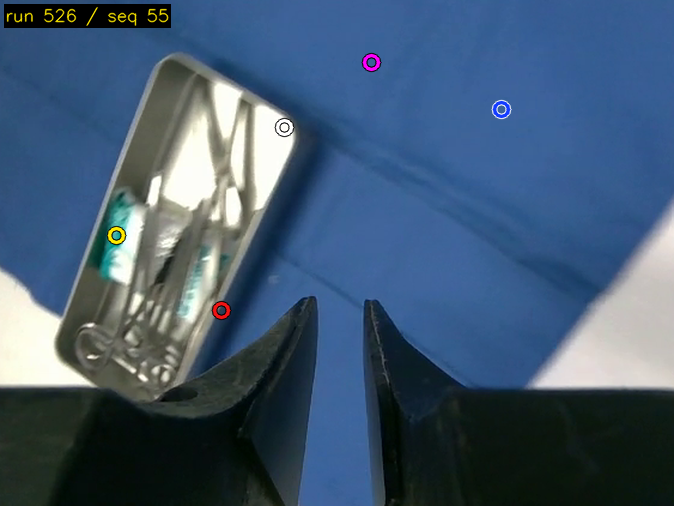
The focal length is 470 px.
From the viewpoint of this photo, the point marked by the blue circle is 9 inches away.
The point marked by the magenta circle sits 9 inches from the camera.
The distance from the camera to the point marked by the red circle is 10 inches.
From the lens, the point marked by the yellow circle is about 11 inches away.
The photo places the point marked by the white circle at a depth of 10 inches.
